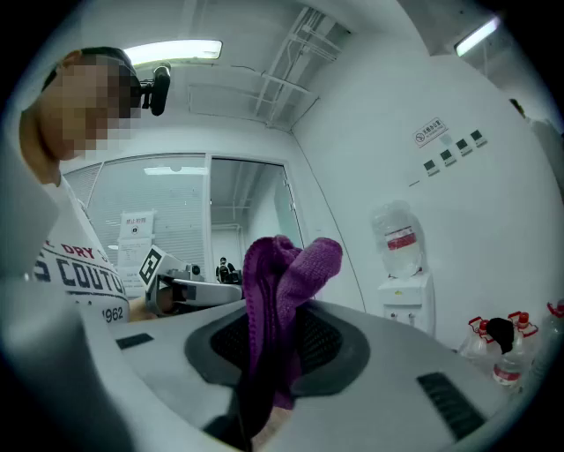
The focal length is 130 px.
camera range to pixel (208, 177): 113.9 centimetres
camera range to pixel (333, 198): 128.9 centimetres
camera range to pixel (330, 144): 126.1 centimetres
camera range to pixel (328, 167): 132.3 centimetres
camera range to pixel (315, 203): 151.8 centimetres
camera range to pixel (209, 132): 132.0 centimetres
